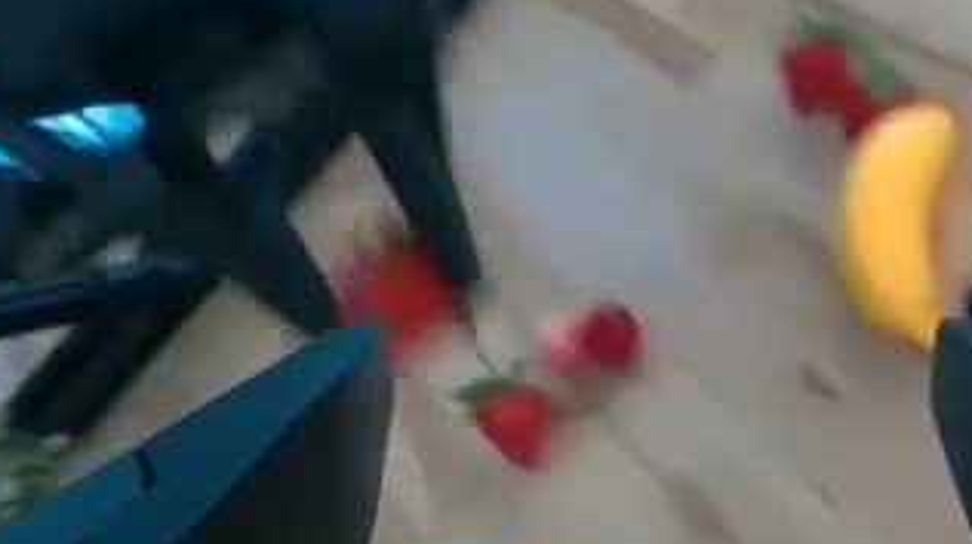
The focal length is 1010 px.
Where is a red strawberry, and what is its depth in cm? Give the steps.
Pixel: (515, 413)
Edge pixels: (481, 382), (544, 445)
Span in the image = sqrt((544 - 481)^2 + (445 - 382)^2) = 89 px
Actual span ≈ 3.9 cm
Depth = focal length * actual span / span in the image = 1010 * 3.9 / 89 = 44.3 cm
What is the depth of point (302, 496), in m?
0.079
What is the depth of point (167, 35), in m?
0.236
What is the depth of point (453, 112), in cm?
60.8
